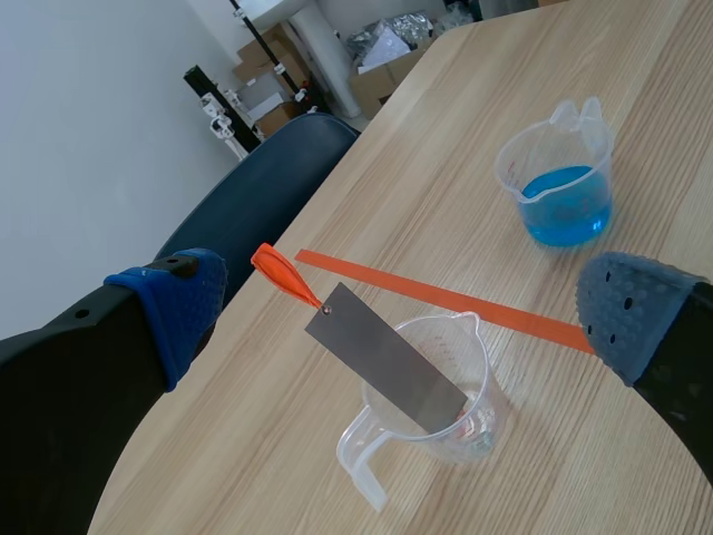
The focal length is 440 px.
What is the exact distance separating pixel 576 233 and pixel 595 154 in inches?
2.86

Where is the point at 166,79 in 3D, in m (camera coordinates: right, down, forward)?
(-0.775, -0.783, 1.736)

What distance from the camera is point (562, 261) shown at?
0.397 m

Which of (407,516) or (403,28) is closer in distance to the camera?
(407,516)

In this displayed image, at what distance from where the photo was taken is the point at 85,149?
127.9 centimetres

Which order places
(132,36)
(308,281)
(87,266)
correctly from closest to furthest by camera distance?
(308,281) < (87,266) < (132,36)

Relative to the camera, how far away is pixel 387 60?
2361mm

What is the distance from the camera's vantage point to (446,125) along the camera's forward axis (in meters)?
0.626

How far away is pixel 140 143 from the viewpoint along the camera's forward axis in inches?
58.66

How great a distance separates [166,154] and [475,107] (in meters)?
1.317

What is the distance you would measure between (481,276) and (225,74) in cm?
217.2

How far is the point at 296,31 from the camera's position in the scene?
227.9 centimetres

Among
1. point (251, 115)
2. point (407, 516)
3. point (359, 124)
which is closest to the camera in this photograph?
point (407, 516)

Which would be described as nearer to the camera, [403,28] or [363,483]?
[363,483]

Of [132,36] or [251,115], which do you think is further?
[251,115]

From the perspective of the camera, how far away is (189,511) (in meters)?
0.438

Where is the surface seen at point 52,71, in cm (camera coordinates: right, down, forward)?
(-89.8, -59.5, 126.6)

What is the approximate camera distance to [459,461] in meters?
0.329

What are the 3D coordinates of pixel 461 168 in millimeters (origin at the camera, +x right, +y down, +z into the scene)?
(127, -134, 550)

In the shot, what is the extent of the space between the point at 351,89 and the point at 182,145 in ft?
3.792

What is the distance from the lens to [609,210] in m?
0.378

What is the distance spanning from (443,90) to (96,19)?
56.82 inches

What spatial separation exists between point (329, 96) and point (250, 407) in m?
2.473
